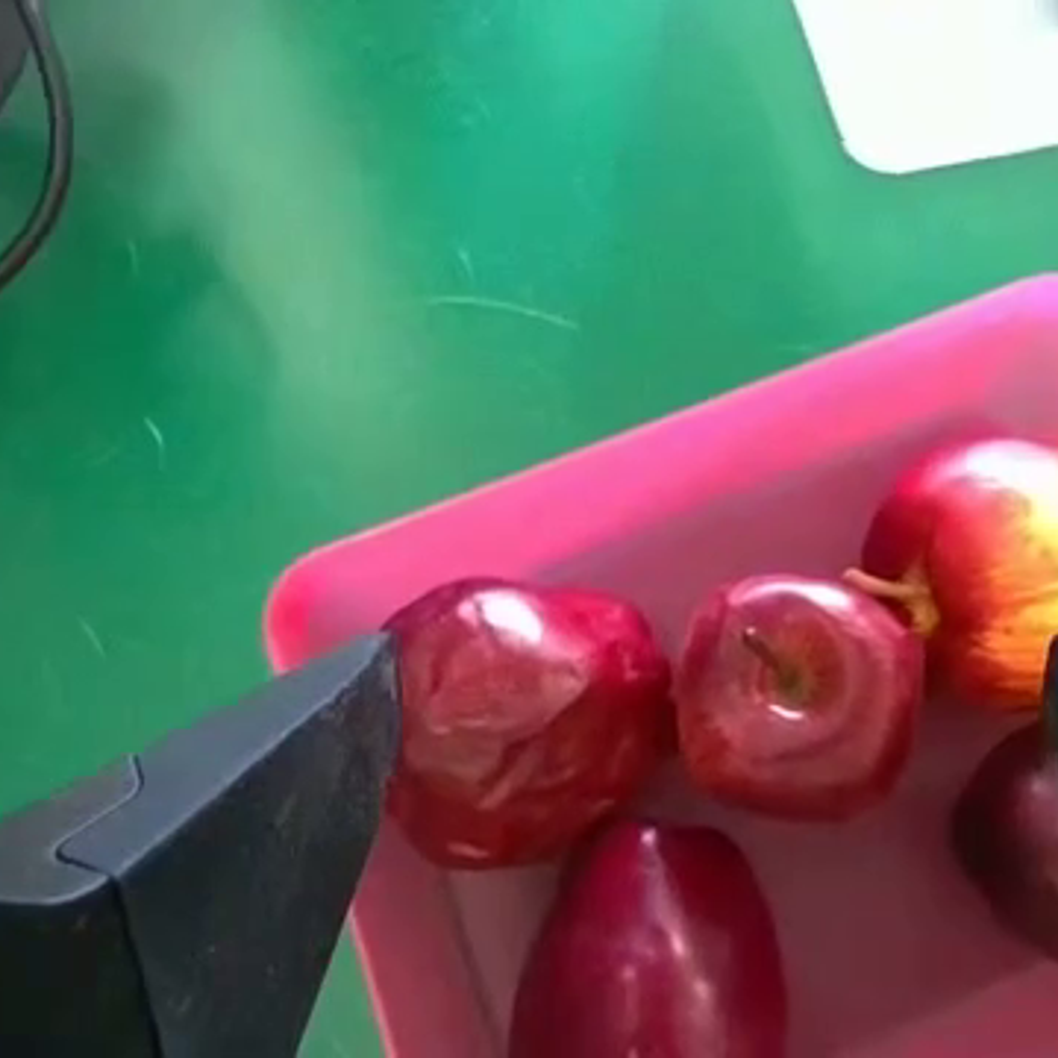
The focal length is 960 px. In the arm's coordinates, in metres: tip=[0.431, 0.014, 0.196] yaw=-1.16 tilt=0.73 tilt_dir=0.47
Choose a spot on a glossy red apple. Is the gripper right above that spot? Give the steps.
Glossy red apple: pixel (650, 980)
Where the gripper would land: (732, 804)
Gap right in the picture ≈ -0.019 m
Gap up in the picture ≈ -0.040 m
Picture right, in the arm's axes = (cos(yaw), sin(yaw)) = (cos(-1.16), sin(-1.16)) = (0.399, -0.917)
Picture up, in the arm's axes = (-sin(yaw), cos(yaw)) = (0.917, 0.399)
Move = gap right × picture right + gap up × picture up = -0.019 × (0.399, -0.917) + (-0.040) × (0.917, 0.399) = (-0.044, 0.001) m
Target = tip + move = (0.431, 0.014) + (-0.044, 0.001) = (0.387, 0.015) m
Distance to move = √((-0.044)² + 0.001²) = 0.044 m
Lined up (within 0.02 m)? 0.044 ≥ 0.02, so no
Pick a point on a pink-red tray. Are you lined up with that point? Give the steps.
Pink-red tray: pixel (730, 495)
Where the gripper would land: (732, 804)
Gap right in the picture ≈ 0.003 m
Gap up in the picture ≈ 0.101 m
Picture right, in the arm's axes = (cos(yaw), sin(yaw)) = (cos(-1.16), sin(-1.16)) = (0.399, -0.917)
Picture up, in the arm's axes = (-sin(yaw), cos(yaw)) = (0.917, 0.399)
Move = gap right × picture right + gap up × picture up = 0.003 × (0.399, -0.917) + 0.101 × (0.917, 0.399) = (0.094, 0.038) m
Target = tip + move = (0.431, 0.014) + (0.094, 0.038) = (0.525, 0.052) m
Distance to move = √(0.094² + 0.038²) = 0.101 m
Lined up (within 0.02 m)? 0.101 ≥ 0.02, so no
